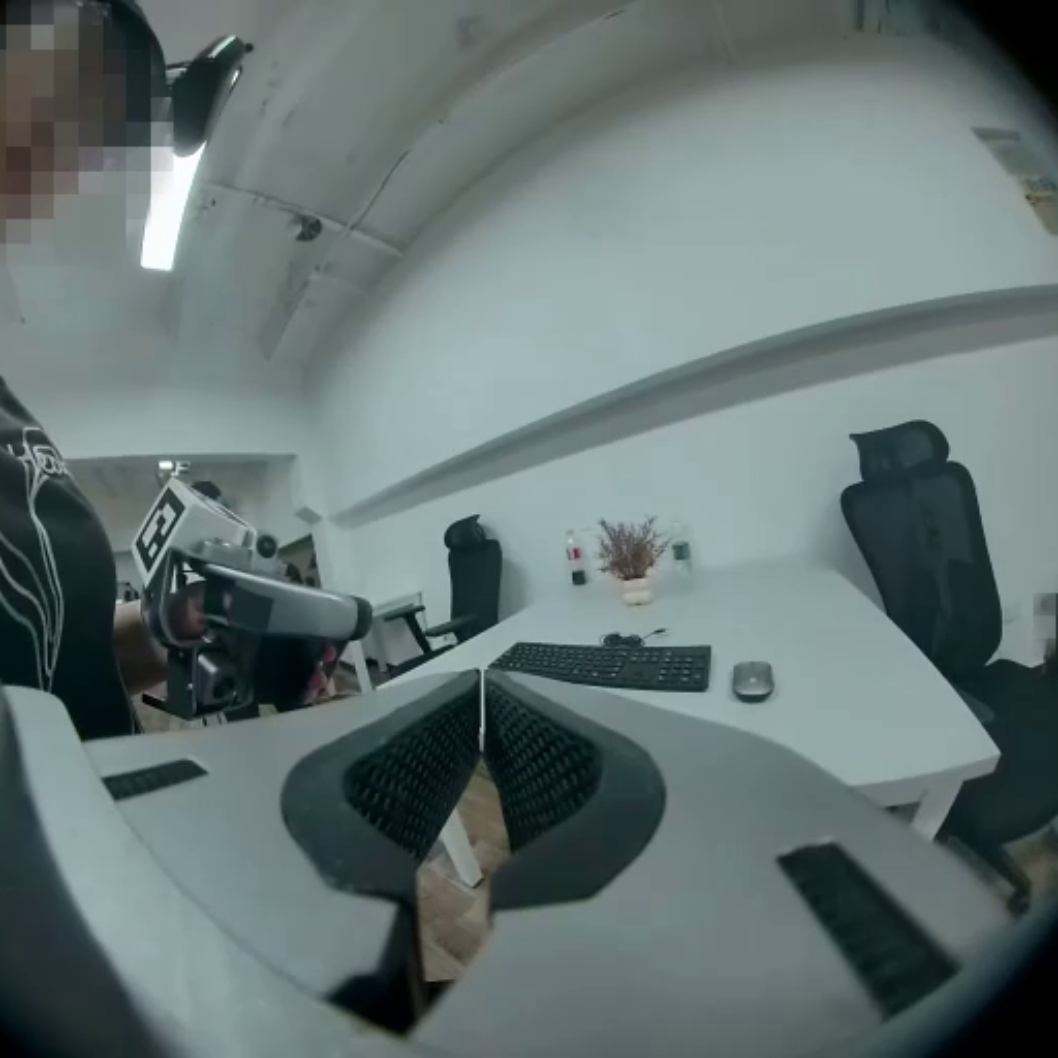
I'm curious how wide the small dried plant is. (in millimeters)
Something like 205 mm.
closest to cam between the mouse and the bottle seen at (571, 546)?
That's the mouse.
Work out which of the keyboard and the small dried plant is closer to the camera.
It's the keyboard.
